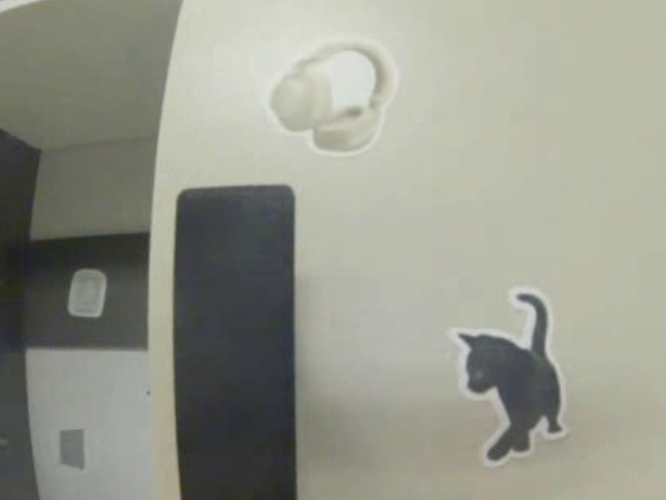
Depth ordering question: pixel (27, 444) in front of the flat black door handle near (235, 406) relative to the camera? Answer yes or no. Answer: No.
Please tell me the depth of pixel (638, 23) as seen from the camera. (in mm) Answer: 178 mm.
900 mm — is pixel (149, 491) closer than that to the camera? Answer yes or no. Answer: Yes.
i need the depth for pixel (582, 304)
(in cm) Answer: 15.0 cm.
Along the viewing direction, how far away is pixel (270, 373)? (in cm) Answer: 11.7 cm.
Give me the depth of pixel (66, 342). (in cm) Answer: 43.1 cm.
